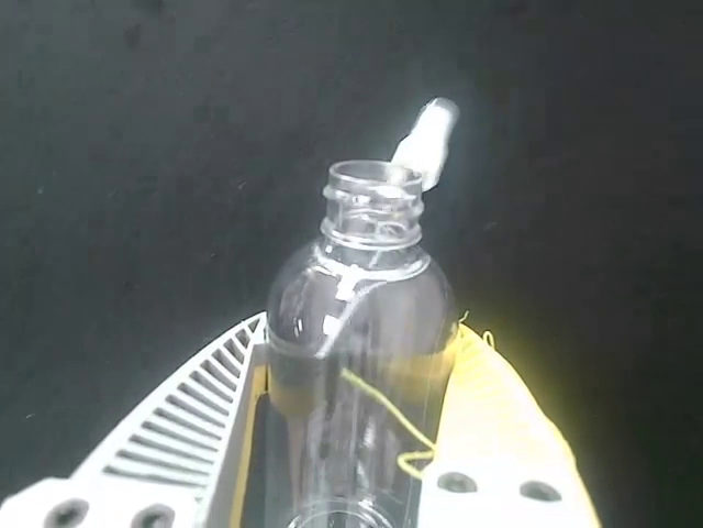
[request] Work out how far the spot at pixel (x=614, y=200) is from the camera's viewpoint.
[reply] 23.9 cm, roughly.
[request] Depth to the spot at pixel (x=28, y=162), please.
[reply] About 29.1 cm.
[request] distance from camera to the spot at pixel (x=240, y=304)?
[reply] That's 24.0 cm.
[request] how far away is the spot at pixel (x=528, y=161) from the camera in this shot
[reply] 25.2 cm or so.
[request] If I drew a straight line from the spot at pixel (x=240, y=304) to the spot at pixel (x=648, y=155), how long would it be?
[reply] Roughly 21.2 cm.
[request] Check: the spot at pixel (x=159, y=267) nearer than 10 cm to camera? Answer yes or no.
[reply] no
